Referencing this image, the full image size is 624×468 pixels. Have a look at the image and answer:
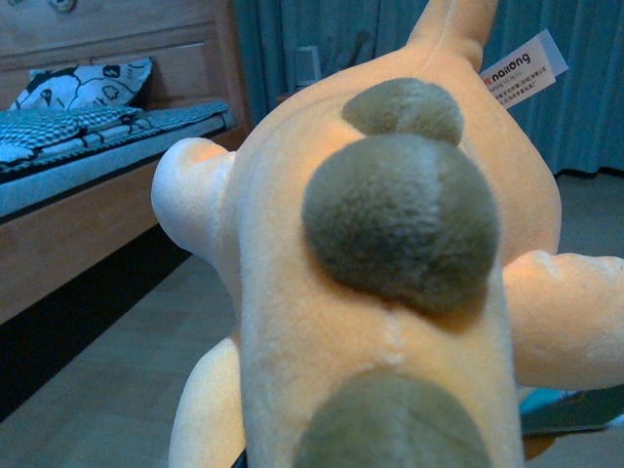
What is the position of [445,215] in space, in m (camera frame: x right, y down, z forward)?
(0.021, -0.004, 0.060)

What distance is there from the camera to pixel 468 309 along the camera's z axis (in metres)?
0.070

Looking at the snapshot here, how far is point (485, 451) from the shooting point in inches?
2.40

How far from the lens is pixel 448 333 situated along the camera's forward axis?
68 millimetres

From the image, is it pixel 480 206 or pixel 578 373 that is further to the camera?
pixel 578 373

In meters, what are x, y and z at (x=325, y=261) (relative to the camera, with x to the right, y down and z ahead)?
(0.002, 0.004, 0.069)

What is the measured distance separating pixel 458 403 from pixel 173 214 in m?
0.110

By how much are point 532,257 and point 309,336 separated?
8.0cm

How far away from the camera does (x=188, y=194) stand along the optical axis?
13.2cm

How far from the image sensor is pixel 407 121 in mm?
72

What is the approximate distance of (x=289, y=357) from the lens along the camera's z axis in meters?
0.071

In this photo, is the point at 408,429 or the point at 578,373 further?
the point at 578,373

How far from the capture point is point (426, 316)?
0.066 metres

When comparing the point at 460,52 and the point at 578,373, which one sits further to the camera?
the point at 460,52

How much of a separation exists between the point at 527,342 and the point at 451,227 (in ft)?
0.209

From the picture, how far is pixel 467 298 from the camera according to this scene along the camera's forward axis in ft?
0.221

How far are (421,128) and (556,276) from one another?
0.067 metres

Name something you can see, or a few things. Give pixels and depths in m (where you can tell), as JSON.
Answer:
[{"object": "plush animal", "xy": [390, 292], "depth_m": 0.066}, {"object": "white fabric tag", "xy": [517, 71]}]
